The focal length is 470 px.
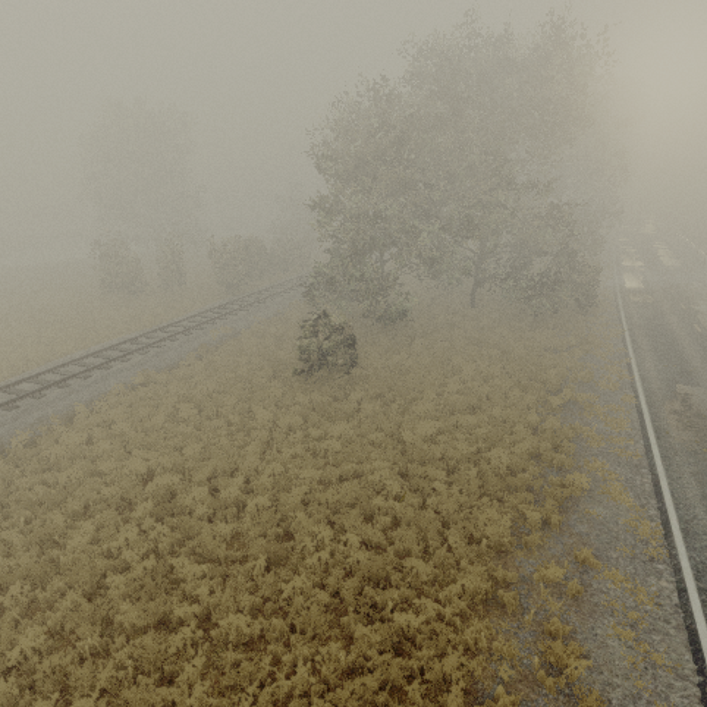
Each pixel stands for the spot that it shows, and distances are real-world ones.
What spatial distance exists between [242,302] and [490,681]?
27543 mm

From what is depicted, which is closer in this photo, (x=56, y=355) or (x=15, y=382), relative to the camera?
(x=15, y=382)

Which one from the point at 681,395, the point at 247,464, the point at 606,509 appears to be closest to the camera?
the point at 606,509

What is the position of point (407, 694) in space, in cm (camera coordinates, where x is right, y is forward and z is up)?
(95, 785, -600)

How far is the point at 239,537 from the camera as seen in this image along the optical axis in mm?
11701

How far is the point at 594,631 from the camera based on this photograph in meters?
8.62

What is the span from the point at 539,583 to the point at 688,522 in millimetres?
4556

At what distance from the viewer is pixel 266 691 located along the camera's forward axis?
750cm

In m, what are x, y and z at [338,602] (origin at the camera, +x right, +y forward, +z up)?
(-0.31, 9.62, -5.26)

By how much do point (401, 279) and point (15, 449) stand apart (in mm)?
30187

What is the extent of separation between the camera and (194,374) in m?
21.2

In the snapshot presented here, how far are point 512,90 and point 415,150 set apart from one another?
543 centimetres

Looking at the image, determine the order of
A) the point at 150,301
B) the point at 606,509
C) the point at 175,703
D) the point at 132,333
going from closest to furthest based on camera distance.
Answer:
the point at 175,703, the point at 606,509, the point at 132,333, the point at 150,301

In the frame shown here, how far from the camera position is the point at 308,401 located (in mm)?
18538

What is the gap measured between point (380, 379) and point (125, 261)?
24.6 metres

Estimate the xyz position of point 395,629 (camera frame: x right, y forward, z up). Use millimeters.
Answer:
(815, 8699, -5337)

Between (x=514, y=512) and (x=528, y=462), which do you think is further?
(x=528, y=462)

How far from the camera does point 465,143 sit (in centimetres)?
2364

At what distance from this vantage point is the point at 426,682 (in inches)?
316

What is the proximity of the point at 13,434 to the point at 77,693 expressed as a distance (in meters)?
11.2

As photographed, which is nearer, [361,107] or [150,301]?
[361,107]
